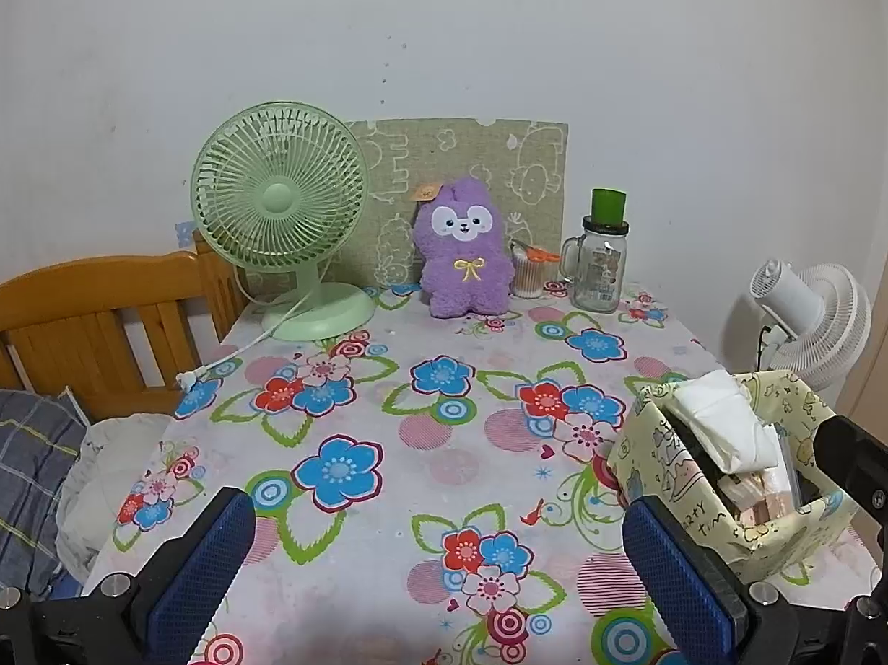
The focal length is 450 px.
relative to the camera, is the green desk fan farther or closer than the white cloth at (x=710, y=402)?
Farther.
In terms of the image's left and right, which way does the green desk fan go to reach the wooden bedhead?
Left.
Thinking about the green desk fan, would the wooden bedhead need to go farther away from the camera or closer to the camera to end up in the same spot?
Closer.
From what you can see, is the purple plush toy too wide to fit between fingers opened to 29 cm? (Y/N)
N.
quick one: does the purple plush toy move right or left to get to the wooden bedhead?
Left.
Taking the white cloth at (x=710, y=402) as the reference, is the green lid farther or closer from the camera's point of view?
Farther.
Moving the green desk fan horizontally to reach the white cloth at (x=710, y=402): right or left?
Right.
